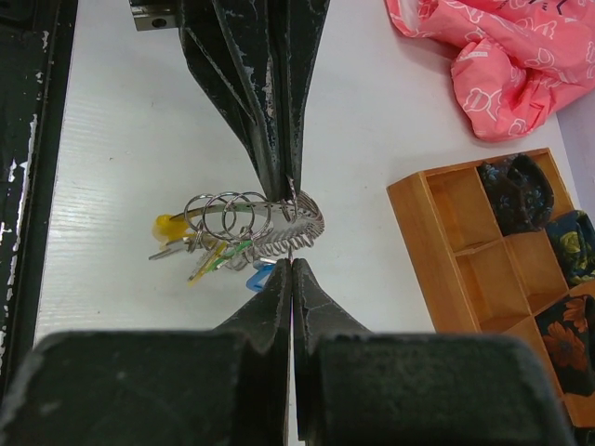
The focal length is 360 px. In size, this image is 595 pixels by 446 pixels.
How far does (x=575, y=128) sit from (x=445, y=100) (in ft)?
0.99

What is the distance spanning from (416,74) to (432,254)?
0.25 meters

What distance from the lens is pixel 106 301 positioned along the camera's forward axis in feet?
0.79

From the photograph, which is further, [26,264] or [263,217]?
[26,264]

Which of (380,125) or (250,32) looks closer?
(250,32)

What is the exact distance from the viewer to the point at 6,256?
220 millimetres

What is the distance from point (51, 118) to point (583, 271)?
55.6cm

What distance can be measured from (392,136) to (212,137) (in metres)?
0.21

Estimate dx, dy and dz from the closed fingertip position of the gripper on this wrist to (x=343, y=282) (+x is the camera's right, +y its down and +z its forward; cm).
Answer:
(4.4, 3.6, 18.1)

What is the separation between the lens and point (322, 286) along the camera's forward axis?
31.9 cm

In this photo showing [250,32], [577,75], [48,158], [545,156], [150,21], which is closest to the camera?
[250,32]

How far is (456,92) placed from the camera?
46.8 centimetres

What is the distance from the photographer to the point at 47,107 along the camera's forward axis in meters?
0.25

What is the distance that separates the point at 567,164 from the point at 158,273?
64.5 centimetres

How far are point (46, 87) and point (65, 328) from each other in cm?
16.7

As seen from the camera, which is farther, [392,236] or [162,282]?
[392,236]

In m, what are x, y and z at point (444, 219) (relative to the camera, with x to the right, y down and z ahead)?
(0.168, -0.005, 0.411)

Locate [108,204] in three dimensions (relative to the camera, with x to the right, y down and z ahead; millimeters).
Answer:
(-134, -14, 255)

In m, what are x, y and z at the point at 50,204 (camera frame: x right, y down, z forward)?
(-0.164, -0.013, 0.239)

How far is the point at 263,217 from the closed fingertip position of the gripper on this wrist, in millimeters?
27

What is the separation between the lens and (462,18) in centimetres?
41.8

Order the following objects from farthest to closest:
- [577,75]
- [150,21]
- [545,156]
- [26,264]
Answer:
[577,75] > [545,156] > [26,264] > [150,21]

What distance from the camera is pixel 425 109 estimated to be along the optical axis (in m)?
0.45

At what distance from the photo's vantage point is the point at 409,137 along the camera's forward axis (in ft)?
1.39

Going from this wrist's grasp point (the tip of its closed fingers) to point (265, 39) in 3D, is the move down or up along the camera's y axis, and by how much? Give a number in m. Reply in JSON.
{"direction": "up", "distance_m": 0.077}

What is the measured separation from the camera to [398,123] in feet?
1.38

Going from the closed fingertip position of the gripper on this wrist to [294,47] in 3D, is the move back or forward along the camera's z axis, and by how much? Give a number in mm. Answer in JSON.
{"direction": "back", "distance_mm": 27}
